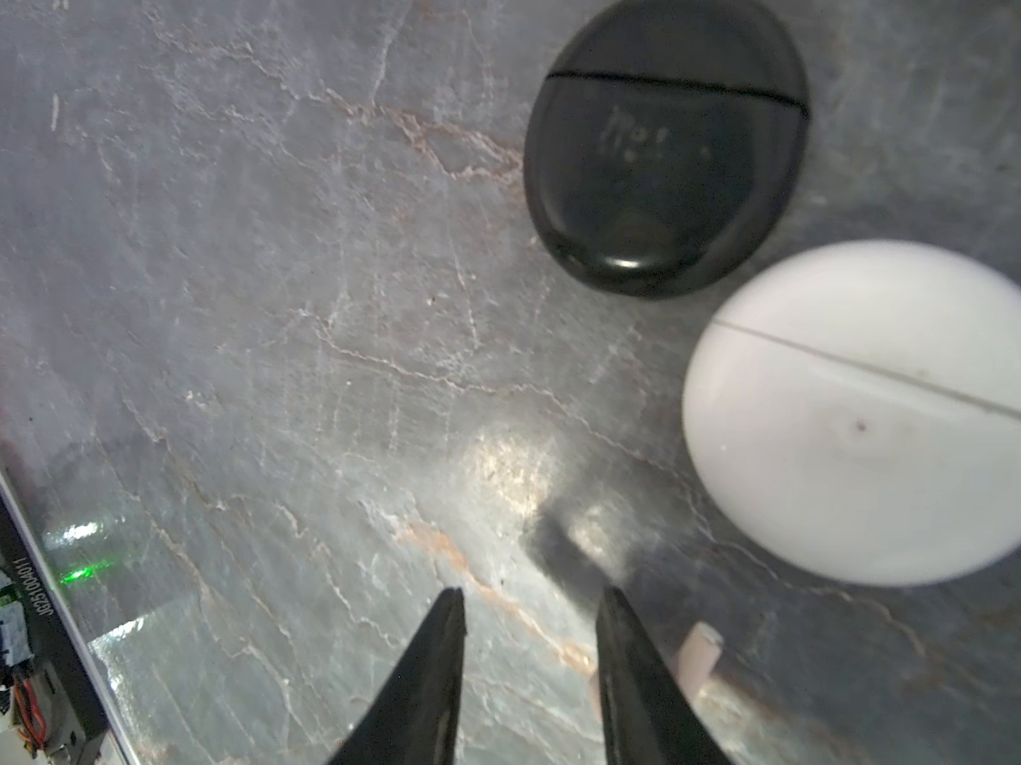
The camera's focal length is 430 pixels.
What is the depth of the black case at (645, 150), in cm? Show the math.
Real size ≈ 4.7 cm
Edges: (524, 150), (805, 150)
Size in pixels = 805 − 524 = 281 px
Depth = focal length × real size ÷ size in pixels = 430 × 4.7 ÷ 281 = 7.2 cm
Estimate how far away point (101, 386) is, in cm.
21.2
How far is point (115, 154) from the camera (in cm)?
18.7
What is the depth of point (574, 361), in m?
0.10
